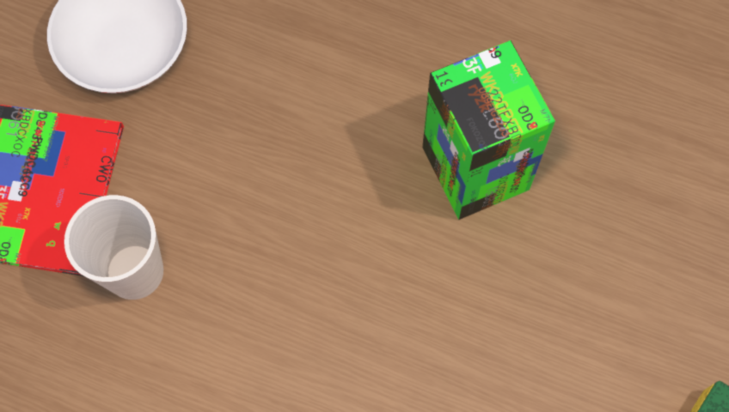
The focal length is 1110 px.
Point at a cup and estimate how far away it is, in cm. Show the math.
Location: (115, 246)
Edges: (73, 216), (163, 269)
Span in the image = √((163 - 73)² + (269 - 216)²) = 104 px
True span ≈ 8.1 cm
Depth = focal length × true span / span in the image = 1110 × 8.1 / 104 = 86.5 cm
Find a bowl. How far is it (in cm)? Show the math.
Location: (116, 41)
Edges: (48, 46), (181, 46)
Span in the image = 181 - 48 = 133 px
True span ≈ 10.9 cm
Depth = focal length × true span / span in the image = 1110 × 10.9 / 133 = 91.0 cm
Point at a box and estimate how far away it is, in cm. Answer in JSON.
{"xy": [485, 129], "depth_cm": 76.5}
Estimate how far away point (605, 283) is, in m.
0.870
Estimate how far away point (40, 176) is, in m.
0.895
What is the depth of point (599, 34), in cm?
94.4
